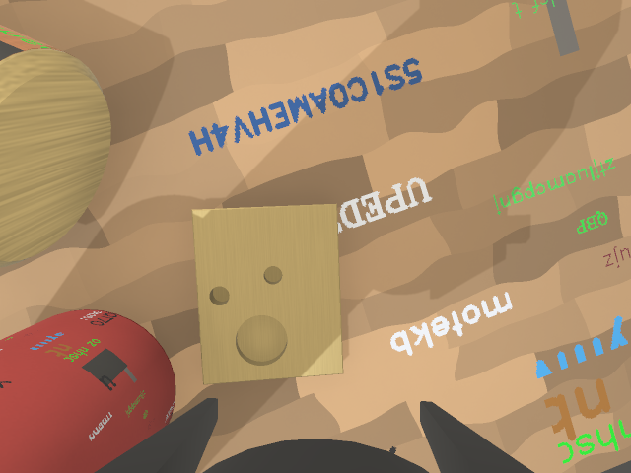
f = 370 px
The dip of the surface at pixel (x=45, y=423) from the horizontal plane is 90 degrees.
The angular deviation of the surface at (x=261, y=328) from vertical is 90 degrees.
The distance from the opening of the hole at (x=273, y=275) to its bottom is 0.5 centimeters.
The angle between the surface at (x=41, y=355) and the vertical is 0 degrees.
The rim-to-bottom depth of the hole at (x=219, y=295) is 0.7 centimeters.
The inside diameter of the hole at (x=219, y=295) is 0.8 centimeters.
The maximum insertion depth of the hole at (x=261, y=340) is 0.5 centimeters.
